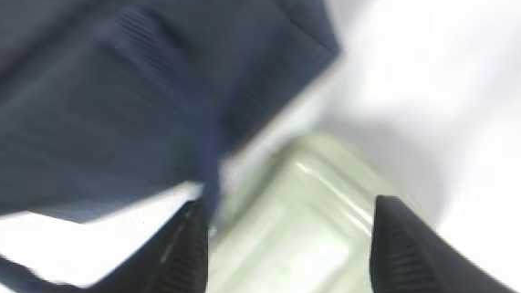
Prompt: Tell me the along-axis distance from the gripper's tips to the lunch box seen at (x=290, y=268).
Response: 10 cm

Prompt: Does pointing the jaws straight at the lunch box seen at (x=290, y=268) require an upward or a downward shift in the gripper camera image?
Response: down

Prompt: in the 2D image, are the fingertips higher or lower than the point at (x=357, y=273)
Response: higher

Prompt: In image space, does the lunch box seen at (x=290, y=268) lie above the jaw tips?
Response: no

